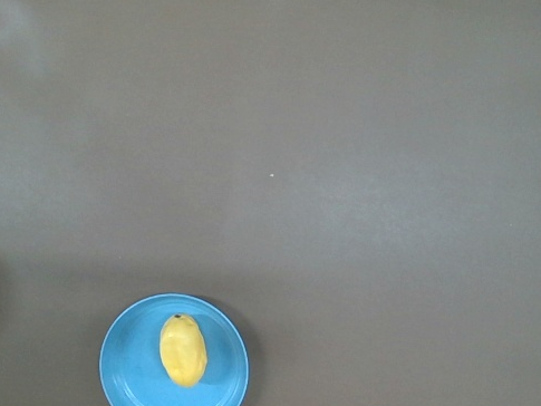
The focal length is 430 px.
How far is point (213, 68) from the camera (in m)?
0.562
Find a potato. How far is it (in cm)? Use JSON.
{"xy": [183, 351], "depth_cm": 51.6}
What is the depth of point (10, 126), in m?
0.580
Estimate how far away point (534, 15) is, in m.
0.537
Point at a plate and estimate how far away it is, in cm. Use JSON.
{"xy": [131, 382], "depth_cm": 57.8}
